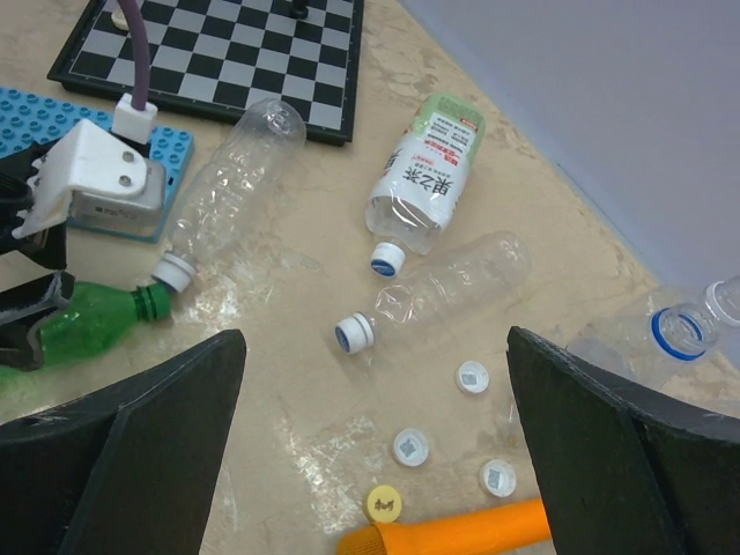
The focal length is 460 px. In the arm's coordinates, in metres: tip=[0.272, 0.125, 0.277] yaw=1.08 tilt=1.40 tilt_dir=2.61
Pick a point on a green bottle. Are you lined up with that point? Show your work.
Green bottle: at (101, 315)
Where the gripper would land if lowered straight down: (297, 461)
Gap right in the image ~ -0.163 m
Gap up in the image ~ 0.093 m
Image right, in the arm's axes = (cos(yaw), sin(yaw)) = (cos(1.08), sin(1.08)) = (0.471, 0.882)
Image up, in the arm's axes = (-sin(yaw), cos(yaw)) = (-0.882, 0.471)
Move = gap right * image right + gap up * image up = -0.163 * (0.471, 0.882) + 0.093 * (-0.882, 0.471) = (-0.159, -0.100) m
New position = tip + move = (0.272, 0.125) + (-0.159, -0.100) = (0.113, 0.025) m
Distance to move = sqrt((-0.159)**2 + (-0.100)**2) = 0.188 m
Lined up (within 0.02 m)? 0.188 >= 0.02, so no
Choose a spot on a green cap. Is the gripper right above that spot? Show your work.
Green cap: at (153, 297)
Where the gripper would land if lowered straight down: (297, 461)
Gap right in the image ~ -0.132 m
Gap up in the image ~ 0.117 m
Image right, in the arm's axes = (cos(yaw), sin(yaw)) = (cos(1.08), sin(1.08)) = (0.471, 0.882)
Image up, in the arm's axes = (-sin(yaw), cos(yaw)) = (-0.882, 0.471)
Move = gap right * image right + gap up * image up = -0.132 * (0.471, 0.882) + 0.117 * (-0.882, 0.471) = (-0.165, -0.061) m
New position = tip + move = (0.272, 0.125) + (-0.165, -0.061) = (0.107, 0.064) m
Distance to move = sqrt((-0.165)**2 + (-0.061)**2) = 0.176 m
Lined up (within 0.02 m)? 0.176 >= 0.02, so no
